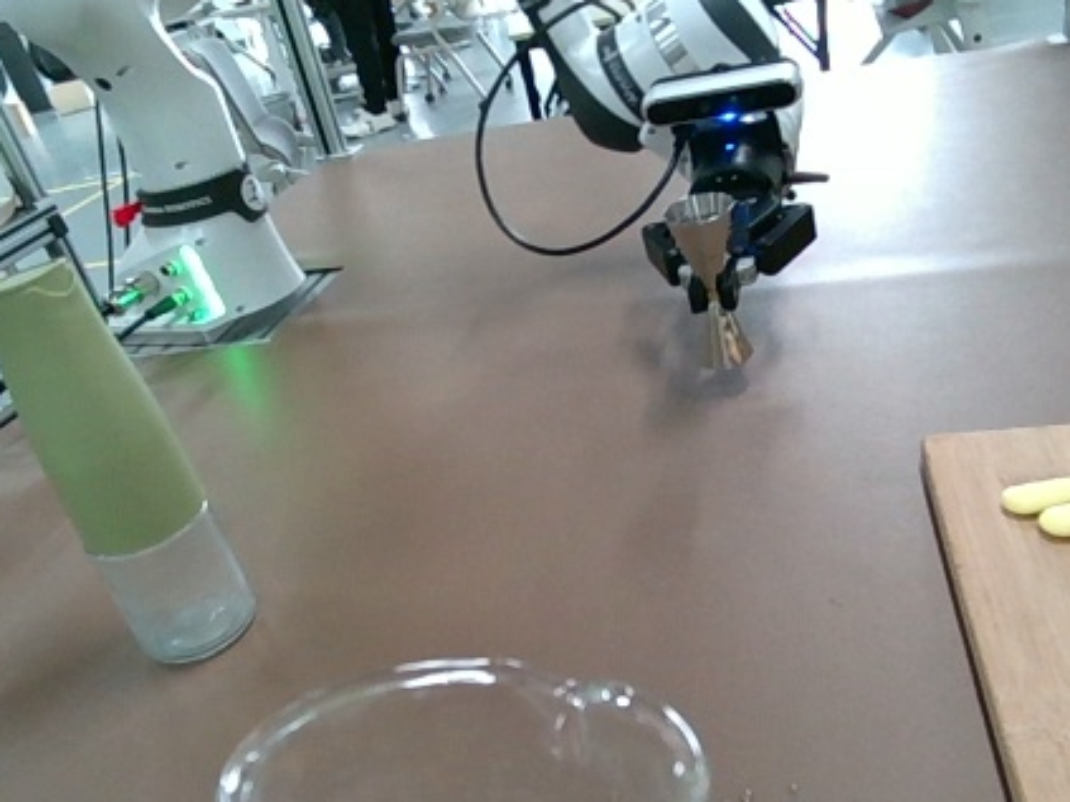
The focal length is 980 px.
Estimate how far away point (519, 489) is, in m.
0.670
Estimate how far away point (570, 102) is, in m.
0.849
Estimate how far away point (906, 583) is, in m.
0.519
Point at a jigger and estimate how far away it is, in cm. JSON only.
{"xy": [701, 221], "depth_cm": 68.4}
